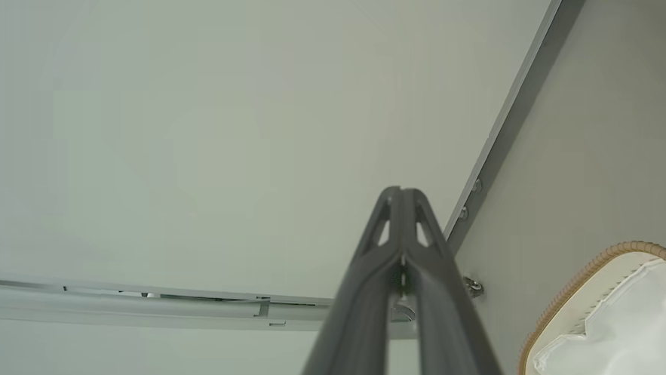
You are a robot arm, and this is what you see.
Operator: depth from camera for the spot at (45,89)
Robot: About 685 mm from the camera.
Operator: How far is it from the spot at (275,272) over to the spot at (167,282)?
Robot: About 257 mm.
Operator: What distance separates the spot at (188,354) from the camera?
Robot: The depth is 822 mm.
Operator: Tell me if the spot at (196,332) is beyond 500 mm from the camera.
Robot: yep
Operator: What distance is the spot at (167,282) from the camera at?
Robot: The depth is 976 mm.
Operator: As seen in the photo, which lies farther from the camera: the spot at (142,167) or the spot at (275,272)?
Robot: The spot at (275,272), it's more distant.
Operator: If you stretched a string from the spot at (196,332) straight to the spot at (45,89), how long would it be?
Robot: Best guess: 544 mm.
